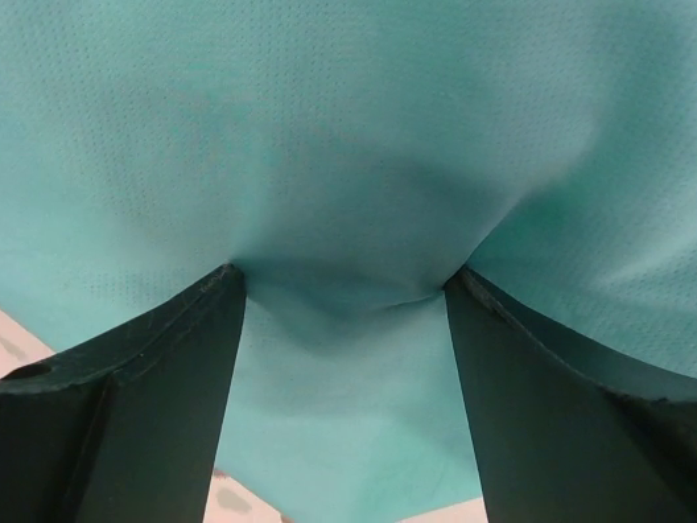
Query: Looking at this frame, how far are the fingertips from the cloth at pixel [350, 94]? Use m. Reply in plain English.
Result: About 0.06 m straight-line.
